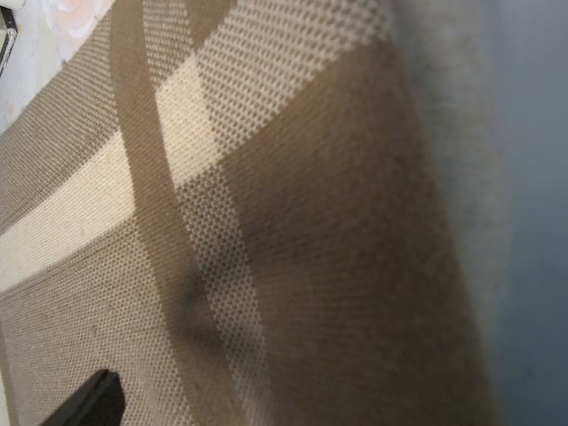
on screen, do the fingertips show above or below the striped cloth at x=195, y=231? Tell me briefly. In the photo, the fingertips are below the striped cloth at x=195, y=231.
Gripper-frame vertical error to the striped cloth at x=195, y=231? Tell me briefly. Go 32 mm up.
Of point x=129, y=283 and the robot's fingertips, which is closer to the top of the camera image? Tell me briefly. Point x=129, y=283 is nearer the top of the camera image than the robot's fingertips.
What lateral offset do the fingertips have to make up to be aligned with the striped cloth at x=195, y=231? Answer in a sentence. The lateral shift required before the jaws line up with the striped cloth at x=195, y=231 is 19 mm to the left.
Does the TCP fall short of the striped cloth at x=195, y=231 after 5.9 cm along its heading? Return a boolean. False
